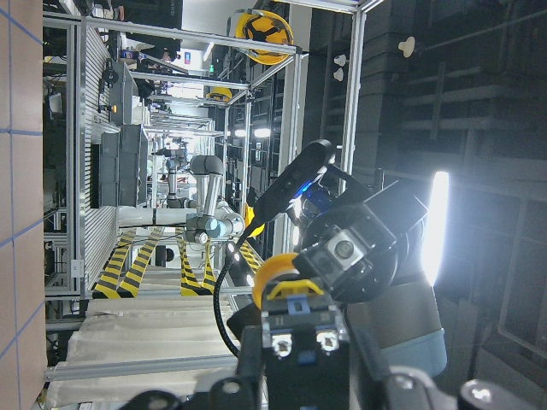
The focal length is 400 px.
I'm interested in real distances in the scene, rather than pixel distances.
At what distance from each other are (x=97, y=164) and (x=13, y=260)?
1011mm

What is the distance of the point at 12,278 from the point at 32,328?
0.670ft

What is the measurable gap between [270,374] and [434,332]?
313 millimetres

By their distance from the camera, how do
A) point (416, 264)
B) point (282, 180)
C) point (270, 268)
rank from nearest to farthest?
point (270, 268) < point (282, 180) < point (416, 264)

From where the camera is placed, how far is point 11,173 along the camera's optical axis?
876 millimetres

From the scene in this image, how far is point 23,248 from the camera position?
3.130ft

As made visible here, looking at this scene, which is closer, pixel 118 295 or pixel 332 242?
pixel 332 242

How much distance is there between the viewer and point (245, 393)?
0.358ft

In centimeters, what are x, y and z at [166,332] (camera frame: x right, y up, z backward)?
(-58.7, -66.1, -205.4)

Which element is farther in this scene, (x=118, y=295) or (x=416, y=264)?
(x=118, y=295)

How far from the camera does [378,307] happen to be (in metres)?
0.400

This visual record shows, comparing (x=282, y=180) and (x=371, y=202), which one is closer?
(x=371, y=202)

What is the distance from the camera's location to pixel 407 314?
389mm

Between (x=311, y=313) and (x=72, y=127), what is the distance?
1.652 meters

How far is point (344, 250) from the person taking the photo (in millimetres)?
226

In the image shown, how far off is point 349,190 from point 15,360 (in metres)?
0.979

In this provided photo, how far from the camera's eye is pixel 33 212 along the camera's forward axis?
1.008 metres

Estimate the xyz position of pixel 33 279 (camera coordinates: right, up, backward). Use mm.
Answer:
(-638, -196, -1031)

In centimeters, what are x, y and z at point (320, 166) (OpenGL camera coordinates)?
(3.2, 3.0, -31.8)

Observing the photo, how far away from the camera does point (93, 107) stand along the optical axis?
5.799 feet

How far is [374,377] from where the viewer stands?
11.1 centimetres

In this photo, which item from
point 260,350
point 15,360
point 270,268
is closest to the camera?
point 260,350

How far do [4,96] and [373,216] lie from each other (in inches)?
35.59
